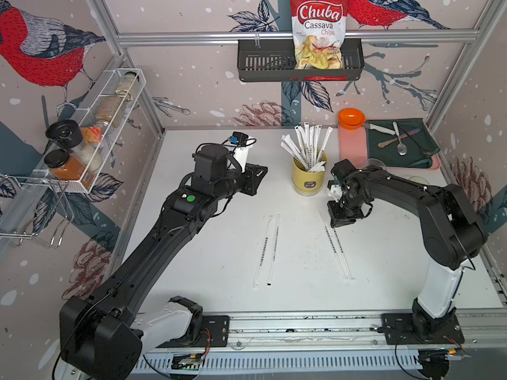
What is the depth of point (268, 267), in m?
0.854
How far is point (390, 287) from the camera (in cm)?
83.0
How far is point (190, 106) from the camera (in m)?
1.199
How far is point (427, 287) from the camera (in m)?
0.620
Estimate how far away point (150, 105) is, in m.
1.168
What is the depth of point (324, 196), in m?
1.020
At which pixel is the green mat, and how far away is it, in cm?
(413, 145), 115.4 cm
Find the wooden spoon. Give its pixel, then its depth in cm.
(381, 145), 115.0 cm
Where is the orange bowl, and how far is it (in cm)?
(349, 118), 119.4 cm
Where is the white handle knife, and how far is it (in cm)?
(372, 126), 121.2 cm
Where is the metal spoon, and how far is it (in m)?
(402, 149), 1.146 m
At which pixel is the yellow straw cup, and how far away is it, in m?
(306, 183), 0.938 m
